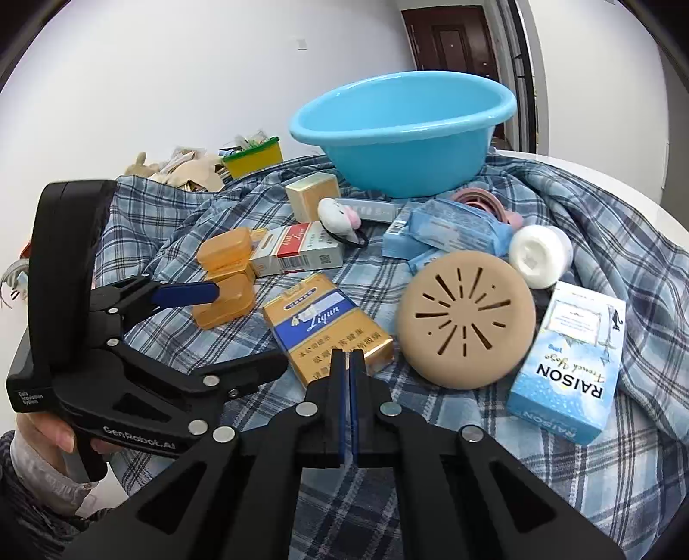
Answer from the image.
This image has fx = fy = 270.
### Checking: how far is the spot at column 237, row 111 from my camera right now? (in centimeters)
Estimated at 79.3 centimeters.

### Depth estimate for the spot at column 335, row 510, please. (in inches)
Approximately 3.7 inches.

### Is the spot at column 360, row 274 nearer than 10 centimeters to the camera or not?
nope

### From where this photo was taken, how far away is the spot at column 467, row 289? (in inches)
About 5.4 inches from the camera.

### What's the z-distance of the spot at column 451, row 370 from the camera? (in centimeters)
Looks like 11.9 centimeters.

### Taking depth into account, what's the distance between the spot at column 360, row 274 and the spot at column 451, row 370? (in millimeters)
About 121 millimeters, straight-line.

